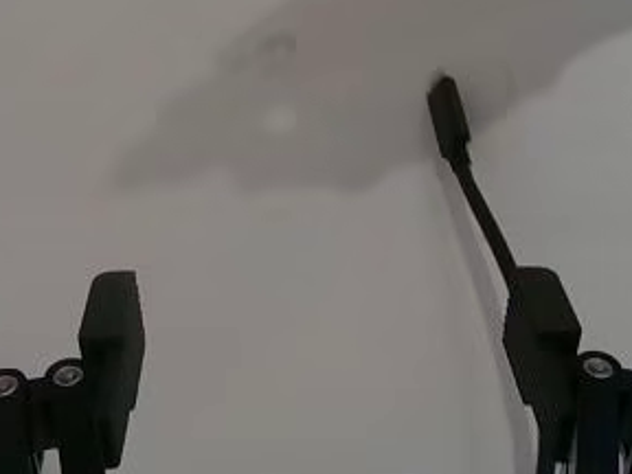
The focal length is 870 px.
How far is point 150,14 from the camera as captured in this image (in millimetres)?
365

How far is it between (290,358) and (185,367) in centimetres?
3.6

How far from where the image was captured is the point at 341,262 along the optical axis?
279mm

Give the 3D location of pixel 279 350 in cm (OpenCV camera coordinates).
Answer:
(-1.1, 3.5, 27.1)

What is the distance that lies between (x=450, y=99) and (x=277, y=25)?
8.3cm

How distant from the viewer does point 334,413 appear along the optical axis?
25.6 cm

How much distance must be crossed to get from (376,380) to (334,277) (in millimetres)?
37

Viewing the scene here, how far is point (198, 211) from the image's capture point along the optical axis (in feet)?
0.996

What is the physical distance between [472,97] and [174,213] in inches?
4.39

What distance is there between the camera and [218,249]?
0.966 ft

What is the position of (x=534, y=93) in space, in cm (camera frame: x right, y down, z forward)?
(7.2, -4.8, 28.6)

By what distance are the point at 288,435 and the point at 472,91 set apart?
130 millimetres

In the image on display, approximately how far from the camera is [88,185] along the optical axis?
0.327 metres

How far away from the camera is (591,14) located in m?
0.295

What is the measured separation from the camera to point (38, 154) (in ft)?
1.131

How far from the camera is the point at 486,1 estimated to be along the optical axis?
31.1 centimetres

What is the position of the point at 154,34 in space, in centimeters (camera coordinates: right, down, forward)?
(-6.8, -8.5, 35.7)

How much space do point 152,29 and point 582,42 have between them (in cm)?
17.4
